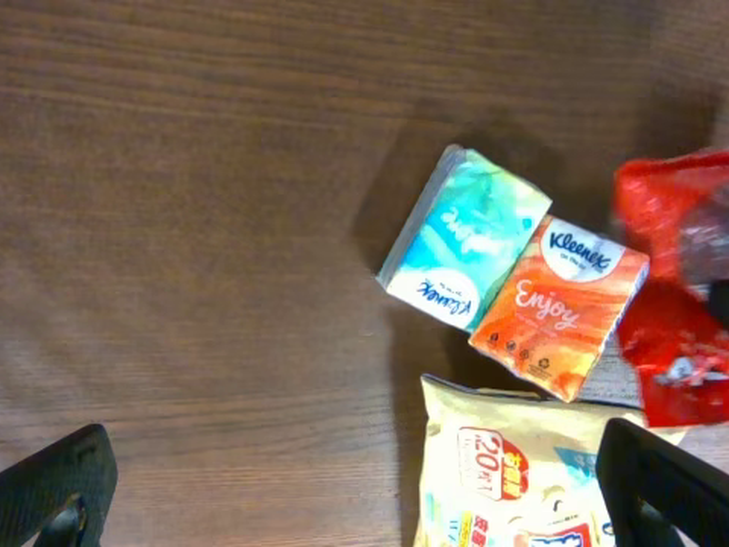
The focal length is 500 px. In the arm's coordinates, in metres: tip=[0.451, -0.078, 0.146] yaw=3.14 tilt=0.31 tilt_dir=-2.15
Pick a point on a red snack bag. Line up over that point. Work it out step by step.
Red snack bag: pixel (714, 205)
Spot straight below the gripper: (304, 280)
Gap right in the image ≈ 0.183 m
Gap up in the image ≈ 0.040 m
Image right, in the arm's axes = (cos(yaw), sin(yaw)) = (cos(3.14), sin(3.14)) = (-1.000, 0.002)
Image up, in the arm's axes = (-sin(yaw), cos(yaw)) = (-0.002, -1.000)
Move = gap right · image right + gap up · image up = 0.183 · (-1.000, 0.002) + 0.040 · (-0.002, -1.000) = (-0.183, -0.040) m
Target = tip + move = (0.451, -0.078) + (-0.183, -0.040) = (0.268, -0.118) m
Length of the move = √((-0.183)² + (-0.040)²) = 0.187 m
Lined up already (within 0.02 m)? 0.187 ≥ 0.02, so no
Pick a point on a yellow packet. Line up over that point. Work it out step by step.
Yellow packet: pixel (508, 480)
Spot straight below the gripper: (304, 280)
Gap right in the image ≈ 0.093 m
Gap up in the image ≈ -0.091 m
Image right, in the arm's axes = (cos(yaw), sin(yaw)) = (cos(3.14), sin(3.14)) = (-1.000, 0.002)
Image up, in the arm's axes = (-sin(yaw), cos(yaw)) = (-0.002, -1.000)
Move = gap right · image right + gap up · image up = 0.093 · (-1.000, 0.002) + (-0.091) · (-0.002, -1.000) = (-0.093, 0.091) m
Target = tip + move = (0.451, -0.078) + (-0.093, 0.091) = (0.358, 0.013) m
Length of the move = √((-0.093)² + 0.091²) = 0.130 m
Lined up already (within 0.02 m)? 0.130 ≥ 0.02, so no
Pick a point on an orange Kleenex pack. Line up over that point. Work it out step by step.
Orange Kleenex pack: pixel (576, 278)
Spot straight below the gripper: (304, 280)
Gap right in the image ≈ 0.118 m
Gap up in the image ≈ 0.008 m
Image right, in the arm's axes = (cos(yaw), sin(yaw)) = (cos(3.14), sin(3.14)) = (-1.000, 0.002)
Image up, in the arm's axes = (-sin(yaw), cos(yaw)) = (-0.002, -1.000)
Move = gap right · image right + gap up · image up = 0.118 · (-1.000, 0.002) + 0.008 · (-0.002, -1.000) = (-0.118, -0.008) m
Target = tip + move = (0.451, -0.078) + (-0.118, -0.008) = (0.333, -0.086) m
Length of the move = √((-0.118)² + (-0.008)²) = 0.118 m
Lined up already (within 0.02 m)? 0.118 ≥ 0.02, so no
